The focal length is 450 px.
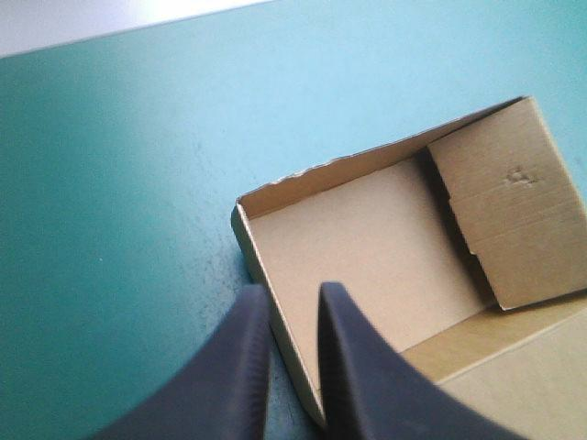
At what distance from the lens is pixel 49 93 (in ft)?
1.587

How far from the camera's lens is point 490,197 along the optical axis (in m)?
0.426

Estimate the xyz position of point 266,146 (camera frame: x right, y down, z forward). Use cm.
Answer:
(-2.6, -5.7, 50.2)

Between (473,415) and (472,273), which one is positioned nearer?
(473,415)

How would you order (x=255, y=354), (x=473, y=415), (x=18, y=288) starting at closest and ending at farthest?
(x=473, y=415) → (x=255, y=354) → (x=18, y=288)

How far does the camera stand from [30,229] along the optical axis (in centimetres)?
43.0

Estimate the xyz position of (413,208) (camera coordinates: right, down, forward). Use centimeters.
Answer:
(13.1, 1.2, 48.2)

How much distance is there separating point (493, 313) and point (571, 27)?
1.394 ft

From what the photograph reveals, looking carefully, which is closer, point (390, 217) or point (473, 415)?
point (473, 415)

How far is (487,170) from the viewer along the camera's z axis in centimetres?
42.3

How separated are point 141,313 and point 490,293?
0.339 m

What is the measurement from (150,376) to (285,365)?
4.64 inches

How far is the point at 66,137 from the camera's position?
1.541ft

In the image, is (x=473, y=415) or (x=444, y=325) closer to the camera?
(x=473, y=415)

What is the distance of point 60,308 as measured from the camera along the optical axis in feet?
1.343

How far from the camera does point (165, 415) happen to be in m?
0.064

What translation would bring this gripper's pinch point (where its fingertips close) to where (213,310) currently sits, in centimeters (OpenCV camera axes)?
(-7.3, 7.4, 30.3)

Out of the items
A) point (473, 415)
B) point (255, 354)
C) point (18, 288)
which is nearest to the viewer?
point (473, 415)

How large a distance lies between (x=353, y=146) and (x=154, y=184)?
0.221 m

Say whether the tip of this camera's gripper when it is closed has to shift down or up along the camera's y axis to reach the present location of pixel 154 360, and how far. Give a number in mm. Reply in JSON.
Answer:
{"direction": "down", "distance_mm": 113}

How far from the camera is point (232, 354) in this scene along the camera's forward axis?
0.082 m

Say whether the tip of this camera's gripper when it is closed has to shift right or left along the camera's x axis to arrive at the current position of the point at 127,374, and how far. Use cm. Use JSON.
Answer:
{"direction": "left", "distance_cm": 14.2}

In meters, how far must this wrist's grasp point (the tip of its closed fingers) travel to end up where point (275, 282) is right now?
0.318

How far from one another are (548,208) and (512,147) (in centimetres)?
6.0

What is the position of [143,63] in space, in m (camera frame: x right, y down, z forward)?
(-0.166, -0.152, 0.518)

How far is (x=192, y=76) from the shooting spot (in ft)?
1.717

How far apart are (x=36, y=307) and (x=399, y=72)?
1.525 feet
